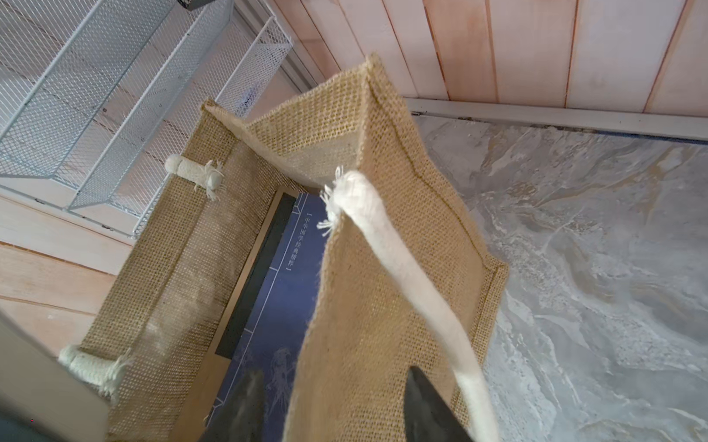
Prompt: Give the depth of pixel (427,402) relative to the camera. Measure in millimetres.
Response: Approximately 78 mm

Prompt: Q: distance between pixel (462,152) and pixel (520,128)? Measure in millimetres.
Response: Approximately 64 mm

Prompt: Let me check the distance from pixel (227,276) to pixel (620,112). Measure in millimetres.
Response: Approximately 411 mm

